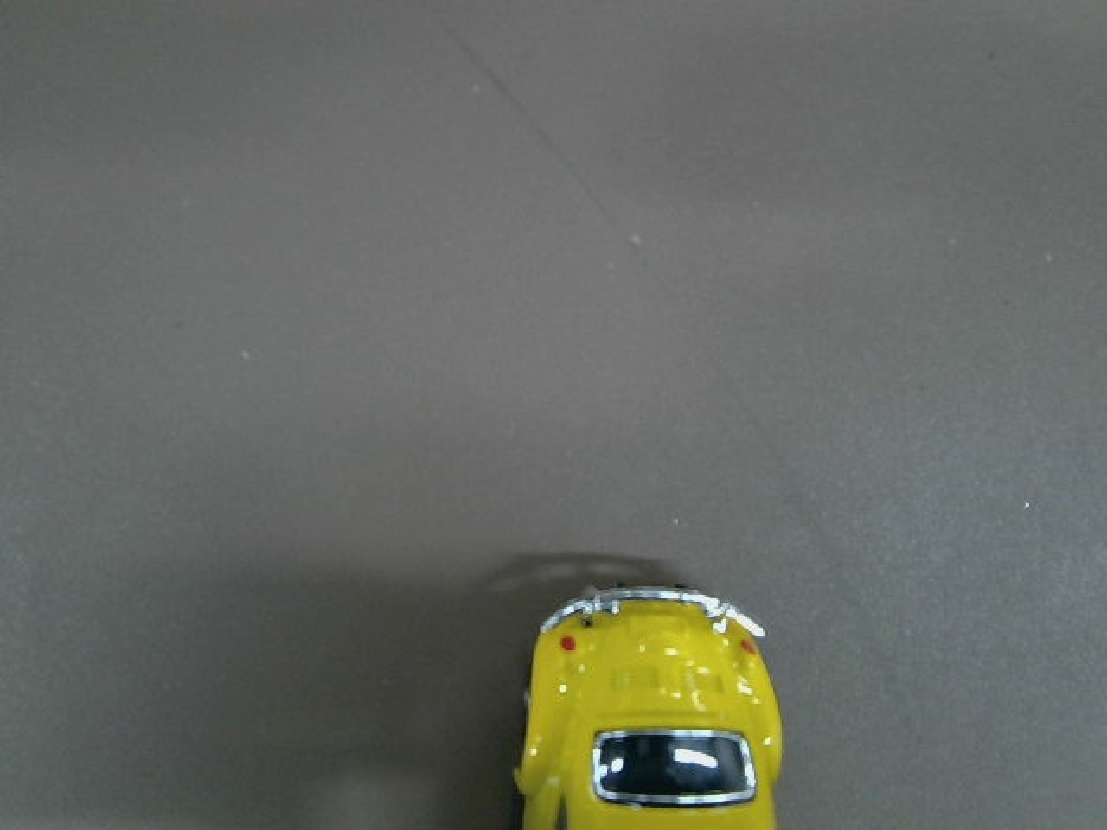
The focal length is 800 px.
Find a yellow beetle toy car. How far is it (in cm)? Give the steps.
Location: (651, 699)
Edge pixels: (528, 708), (777, 708)
Size in the image = 777 - 528 = 249 px
Physical size: about 4.5 cm
Depth = focal length * physical size / size in the image = 800 * 4.5 / 249 = 14.5 cm
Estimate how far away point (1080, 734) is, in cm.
17.1
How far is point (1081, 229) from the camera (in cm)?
16.6
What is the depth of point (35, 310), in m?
0.150
